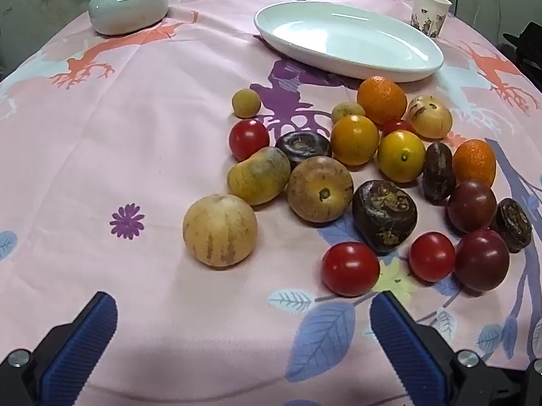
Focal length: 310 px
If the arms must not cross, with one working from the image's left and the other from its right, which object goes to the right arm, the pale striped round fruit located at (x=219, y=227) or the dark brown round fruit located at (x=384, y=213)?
the dark brown round fruit

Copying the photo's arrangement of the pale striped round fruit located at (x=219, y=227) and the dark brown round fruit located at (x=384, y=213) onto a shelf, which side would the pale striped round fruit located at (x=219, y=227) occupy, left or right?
left

